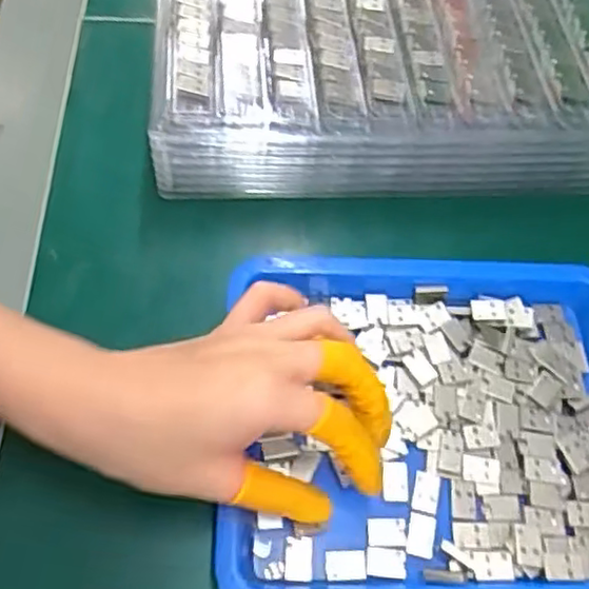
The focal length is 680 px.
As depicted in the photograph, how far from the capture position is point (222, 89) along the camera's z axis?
379mm

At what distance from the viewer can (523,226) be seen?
1.490 ft

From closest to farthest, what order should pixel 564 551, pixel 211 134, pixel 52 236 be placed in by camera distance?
1. pixel 564 551
2. pixel 211 134
3. pixel 52 236

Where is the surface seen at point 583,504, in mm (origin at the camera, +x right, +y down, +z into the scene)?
(141, 102, 338)

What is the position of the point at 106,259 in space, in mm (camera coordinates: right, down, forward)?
(-110, -21, 397)

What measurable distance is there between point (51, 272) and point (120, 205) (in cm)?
5.8

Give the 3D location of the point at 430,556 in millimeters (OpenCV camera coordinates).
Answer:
(64, 122, 327)

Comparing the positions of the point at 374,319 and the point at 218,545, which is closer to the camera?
the point at 218,545

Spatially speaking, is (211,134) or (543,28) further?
(543,28)

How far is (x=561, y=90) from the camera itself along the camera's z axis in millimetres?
400

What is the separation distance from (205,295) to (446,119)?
17.2cm

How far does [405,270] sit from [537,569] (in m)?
0.159

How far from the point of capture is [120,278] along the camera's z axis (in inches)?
15.43

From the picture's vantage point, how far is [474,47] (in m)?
0.408

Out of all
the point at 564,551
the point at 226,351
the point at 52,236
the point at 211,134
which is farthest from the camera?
the point at 52,236

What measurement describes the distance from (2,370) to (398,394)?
7.52 inches

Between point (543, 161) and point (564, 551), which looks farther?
point (543, 161)

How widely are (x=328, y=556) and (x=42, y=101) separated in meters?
1.654

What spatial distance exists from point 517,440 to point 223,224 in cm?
21.0

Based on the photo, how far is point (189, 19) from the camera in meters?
0.404

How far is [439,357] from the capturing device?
0.369 m

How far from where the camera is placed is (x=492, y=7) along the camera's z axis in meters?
0.428

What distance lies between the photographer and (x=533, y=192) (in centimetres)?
43.3
